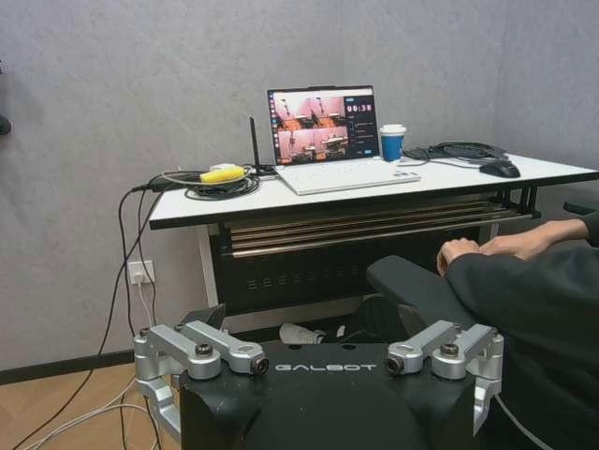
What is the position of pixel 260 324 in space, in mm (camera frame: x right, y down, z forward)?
(-150, 409, 1544)

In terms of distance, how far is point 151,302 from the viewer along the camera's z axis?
1406 mm

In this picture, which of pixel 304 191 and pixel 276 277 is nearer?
pixel 304 191

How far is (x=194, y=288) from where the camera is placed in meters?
1.418

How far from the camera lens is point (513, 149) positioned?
54.95 inches

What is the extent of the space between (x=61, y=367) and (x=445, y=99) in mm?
1812

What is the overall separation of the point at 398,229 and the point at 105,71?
101.6 cm

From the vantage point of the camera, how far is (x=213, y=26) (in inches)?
45.83

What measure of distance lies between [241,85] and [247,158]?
24.6cm

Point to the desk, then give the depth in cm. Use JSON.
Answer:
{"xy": [524, 173], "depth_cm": 103.0}

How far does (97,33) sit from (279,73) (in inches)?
22.42

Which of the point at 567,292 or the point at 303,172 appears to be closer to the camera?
the point at 567,292

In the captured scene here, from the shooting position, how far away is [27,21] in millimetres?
1066

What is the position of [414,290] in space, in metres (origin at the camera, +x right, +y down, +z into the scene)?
(0.161, 0.085, 0.500)

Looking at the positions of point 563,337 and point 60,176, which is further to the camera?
point 60,176

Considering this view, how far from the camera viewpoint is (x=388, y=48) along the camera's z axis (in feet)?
4.239

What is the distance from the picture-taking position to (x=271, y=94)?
3.564 ft

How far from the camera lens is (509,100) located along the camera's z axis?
54.24 inches
